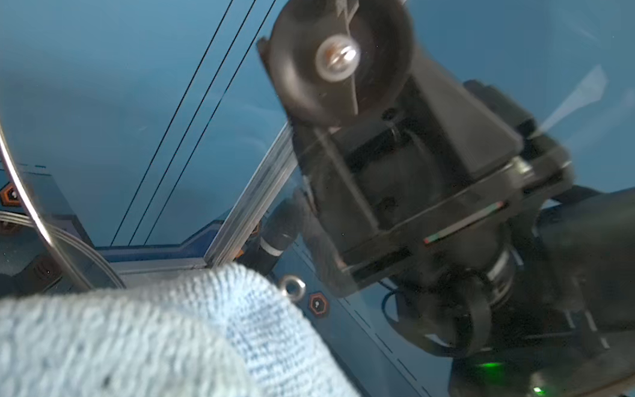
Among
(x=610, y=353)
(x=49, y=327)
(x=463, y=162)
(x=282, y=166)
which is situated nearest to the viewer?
(x=49, y=327)

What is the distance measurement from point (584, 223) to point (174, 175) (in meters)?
0.554

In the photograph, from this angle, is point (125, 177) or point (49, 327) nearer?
point (49, 327)

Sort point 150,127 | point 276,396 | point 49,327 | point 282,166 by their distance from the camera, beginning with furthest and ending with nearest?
point 282,166, point 150,127, point 276,396, point 49,327

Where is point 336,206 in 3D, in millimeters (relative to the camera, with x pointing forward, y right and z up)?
(162, 5, -2)

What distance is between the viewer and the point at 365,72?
5.60 inches

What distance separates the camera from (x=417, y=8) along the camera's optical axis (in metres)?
0.712

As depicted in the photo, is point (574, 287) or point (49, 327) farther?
point (574, 287)

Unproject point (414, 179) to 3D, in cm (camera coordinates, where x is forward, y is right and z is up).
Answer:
(16.4, 3.3, 0.7)

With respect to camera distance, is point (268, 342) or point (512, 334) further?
point (512, 334)

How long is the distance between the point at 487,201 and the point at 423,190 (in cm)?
2.3

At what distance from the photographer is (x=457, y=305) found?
0.213 m

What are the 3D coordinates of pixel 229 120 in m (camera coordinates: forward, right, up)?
(0.660, -0.149, 0.123)

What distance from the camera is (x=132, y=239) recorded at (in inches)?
26.31

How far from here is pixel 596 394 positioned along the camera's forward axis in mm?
210

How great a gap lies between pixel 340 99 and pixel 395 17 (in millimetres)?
29

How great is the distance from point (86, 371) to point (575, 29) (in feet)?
2.287

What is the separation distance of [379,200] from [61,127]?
1.470 feet

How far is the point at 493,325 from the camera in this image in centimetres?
22.8

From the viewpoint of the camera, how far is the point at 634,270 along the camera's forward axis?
21.0 cm

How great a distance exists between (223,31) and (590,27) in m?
0.461

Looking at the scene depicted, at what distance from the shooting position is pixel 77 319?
5.9cm

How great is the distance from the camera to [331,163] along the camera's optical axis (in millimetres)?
155
